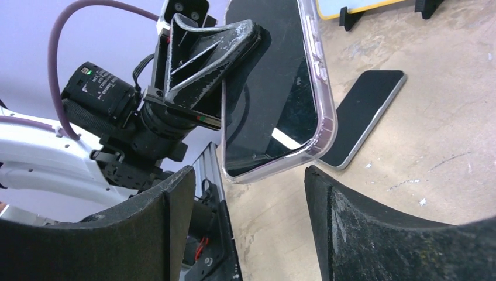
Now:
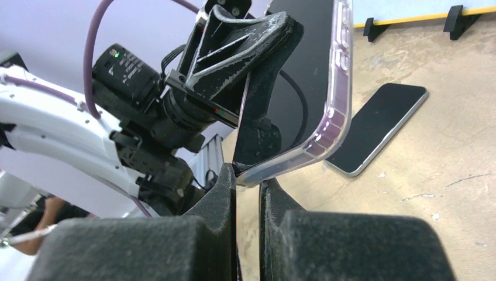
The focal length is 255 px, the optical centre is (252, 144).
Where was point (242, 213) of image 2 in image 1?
[239, 219]
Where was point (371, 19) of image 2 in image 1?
[345, 8]
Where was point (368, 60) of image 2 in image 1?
[347, 50]
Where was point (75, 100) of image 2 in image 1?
[52, 127]
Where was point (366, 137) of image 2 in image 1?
[350, 128]
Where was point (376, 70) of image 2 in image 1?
[355, 59]
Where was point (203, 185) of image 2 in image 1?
[200, 196]
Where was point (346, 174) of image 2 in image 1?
[334, 168]
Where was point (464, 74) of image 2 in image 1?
[439, 52]
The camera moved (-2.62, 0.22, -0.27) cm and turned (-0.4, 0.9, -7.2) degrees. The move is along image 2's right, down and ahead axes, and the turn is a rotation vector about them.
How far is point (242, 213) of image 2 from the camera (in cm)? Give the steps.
Match in image 1: (239, 219)
Lens distortion: small
With the camera's turn undone = (239, 219) rotated by (0.4, -0.9, 7.2) degrees = (226, 215)
Parallax in x = 226 - 242 = -16 px
Pixels from centre = 226 - 252 = -26 px
Depth = (focal length * move right - pixels from centre * move ahead) / parallax = (255 * (-2.62) - (-26) * (-0.27)) / (-16) = (-668.1 - 7.02) / (-16) = -675.12 / (-16) = 42.2 cm
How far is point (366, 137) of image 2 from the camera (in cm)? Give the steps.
Match in image 1: (350, 128)
Lens distortion: small
With the camera's turn undone = (350, 128) rotated by (0.4, -0.9, 7.2) degrees = (347, 138)
Parallax in x = 347 - 366 = -19 px
Pixels from centre = 347 - 252 = 95 px
Depth = (focal length * move right - pixels from centre * move ahead) / parallax = (255 * (-2.62) - 95 * (-0.27)) / (-19) = (-668.1 - (-25.65)) / (-19) = -642.45 / (-19) = 33.8 cm
